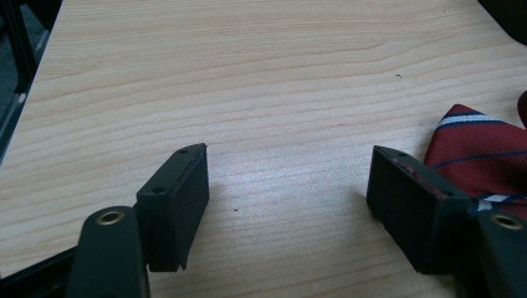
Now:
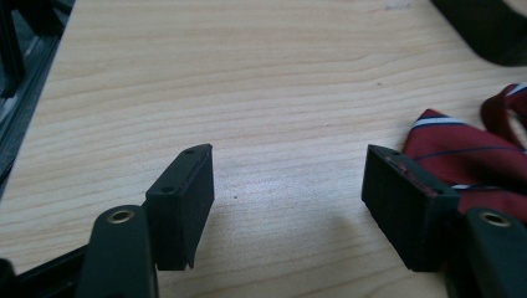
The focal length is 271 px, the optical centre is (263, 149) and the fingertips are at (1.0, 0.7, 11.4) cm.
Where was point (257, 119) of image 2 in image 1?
[261, 119]
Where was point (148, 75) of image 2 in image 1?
[142, 71]
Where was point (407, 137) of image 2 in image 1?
[431, 137]
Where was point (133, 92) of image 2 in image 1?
[125, 91]
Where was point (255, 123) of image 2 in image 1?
[258, 123]
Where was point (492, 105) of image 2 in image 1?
out of view
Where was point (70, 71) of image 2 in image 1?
[59, 69]
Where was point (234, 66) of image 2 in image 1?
[235, 59]
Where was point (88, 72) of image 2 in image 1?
[78, 70]
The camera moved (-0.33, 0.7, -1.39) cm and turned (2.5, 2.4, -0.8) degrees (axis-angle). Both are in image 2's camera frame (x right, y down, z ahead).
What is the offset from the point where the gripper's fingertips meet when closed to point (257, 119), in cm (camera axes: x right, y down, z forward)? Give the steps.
Same point in image 1: (261, 119)
Lens distortion: small
Corrected for the turn = (261, 119) rotated by (-2.5, -2.4, 0.8) degrees = (250, 131)
Shift in y = 131 − 119 = 12 px
Pixels from centre = 131 − 149 = -18 px
Depth = (focal length × move down − pixels from centre × move ahead) / shift = (271 × 0.7 − (-18) × (-1.39)) / 12 = (189.7 − 25.02) / 12 = 164.68 / 12 = 13.7 cm
Right of the camera = (x − centre x) × depth / focal length = (257 − 263) × 13.7 / 271 = -0.3 cm
Down from the camera = (y − centre y) × depth / focal length = (119 − 149) × 13.7 / 271 = -1.5 cm
From the fingertips = (right, down, depth) − fingertips = (-0.3, -1.5, 13.7) − (1.0, 0.7, 11.4) = (-1.3, -2.2, 2.3) cm
Between the fingers? no
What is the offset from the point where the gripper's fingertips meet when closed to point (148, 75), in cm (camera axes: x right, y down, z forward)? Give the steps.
Same point in image 1: (142, 71)
Lens distortion: small
Corrected for the turn = (142, 71) rotated by (-2.5, -2.4, 0.8) degrees = (131, 80)
Shift in x = 131 − 148 = -17 px
Pixels from centre = 131 − 263 = -132 px
Depth = (focal length × move right − pixels from centre × move ahead) / shift = (271 × (-0.33) − (-132) × (-1.39)) / (-17) = (-89.43 − 183.48) / (-17) = -272.91 / (-17) = 16.1 cm
Right of the camera = (x − centre x) × depth / focal length = (148 − 263) × 16.1 / 271 = -6.8 cm
Down from the camera = (y − centre y) × depth / focal length = (75 − 149) × 16.1 / 271 = -4.4 cm
From the fingertips = (right, down, depth) − fingertips = (-6.8, -4.4, 16.1) − (1.0, 0.7, 11.4) = (-7.8, -5.1, 4.7) cm
Between the fingers? no
